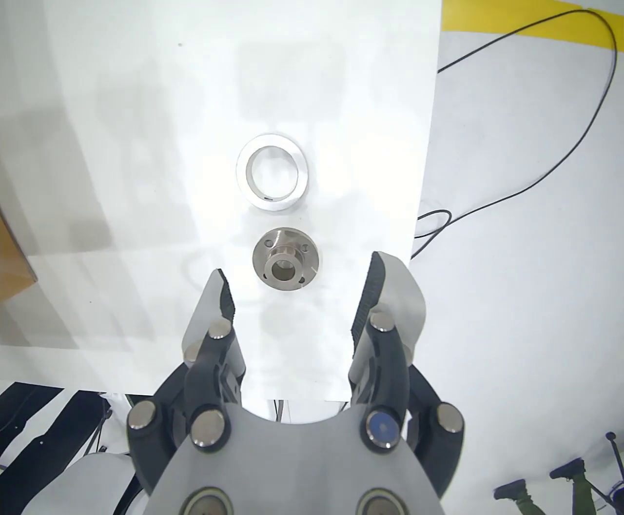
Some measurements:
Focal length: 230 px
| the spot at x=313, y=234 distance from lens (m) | 0.20 |
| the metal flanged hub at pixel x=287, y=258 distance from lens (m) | 0.19 |
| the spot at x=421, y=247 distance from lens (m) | 0.78 |
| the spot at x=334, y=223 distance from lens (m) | 0.19 |
